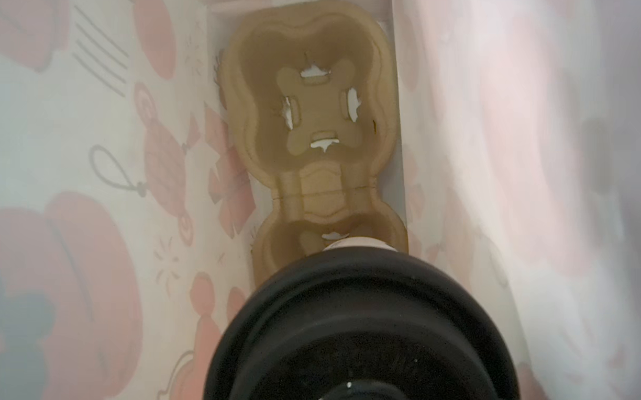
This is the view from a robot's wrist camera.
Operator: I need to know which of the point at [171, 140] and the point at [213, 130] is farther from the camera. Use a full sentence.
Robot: From the camera's viewpoint, the farther of the point at [171, 140] and the point at [213, 130] is the point at [213, 130].
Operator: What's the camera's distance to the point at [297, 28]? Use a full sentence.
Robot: Relative to the camera, the point at [297, 28] sits at a depth of 21.3 centimetres.
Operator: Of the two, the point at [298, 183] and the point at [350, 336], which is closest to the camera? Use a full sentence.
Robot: Between the point at [298, 183] and the point at [350, 336], the lens is nearest to the point at [350, 336].
